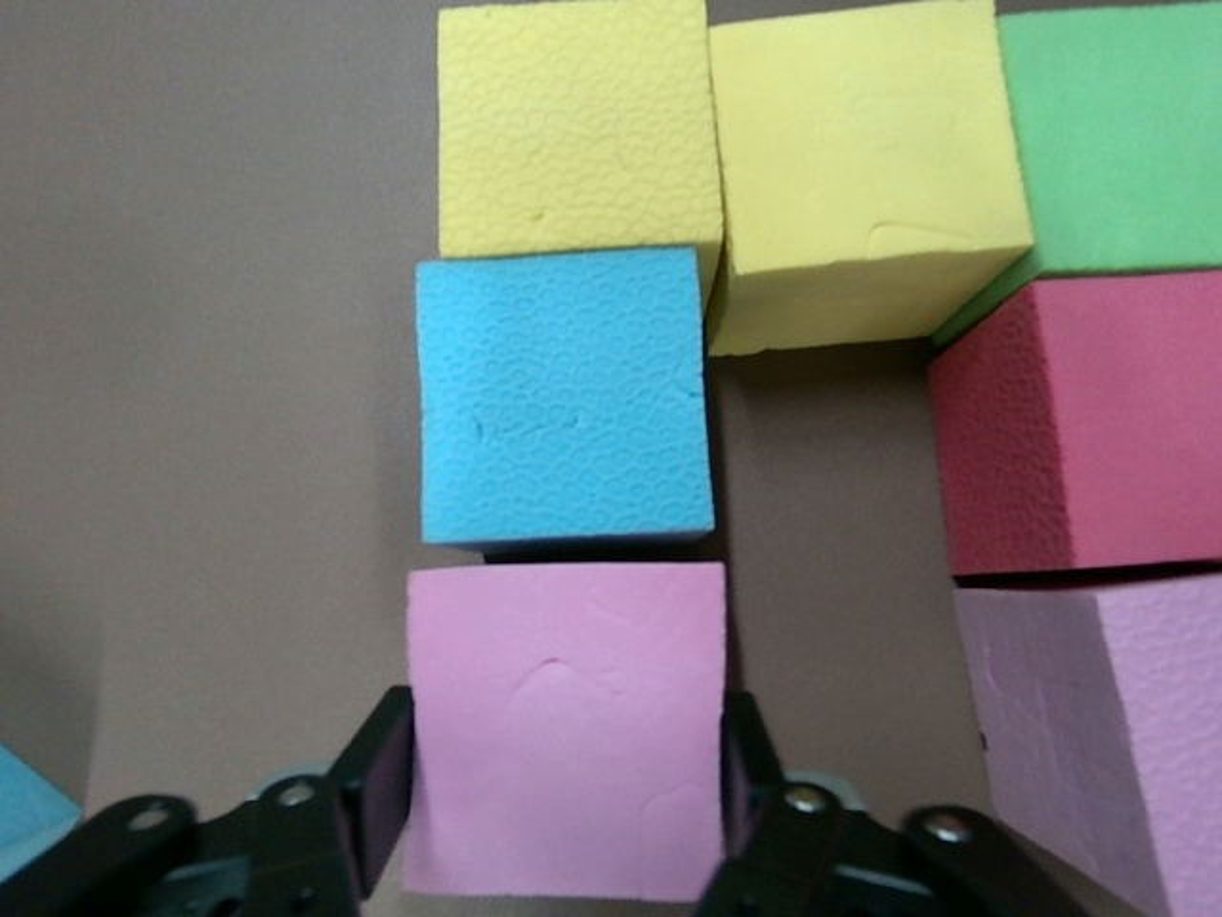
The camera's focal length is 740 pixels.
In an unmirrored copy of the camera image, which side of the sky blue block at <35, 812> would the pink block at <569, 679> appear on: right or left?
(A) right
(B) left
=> (A) right
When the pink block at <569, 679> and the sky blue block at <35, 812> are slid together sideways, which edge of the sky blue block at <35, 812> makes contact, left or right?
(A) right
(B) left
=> (A) right
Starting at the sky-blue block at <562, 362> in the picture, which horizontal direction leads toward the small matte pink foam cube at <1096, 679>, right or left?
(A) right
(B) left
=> (A) right
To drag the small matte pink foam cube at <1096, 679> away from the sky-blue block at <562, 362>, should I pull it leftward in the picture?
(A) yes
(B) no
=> (B) no
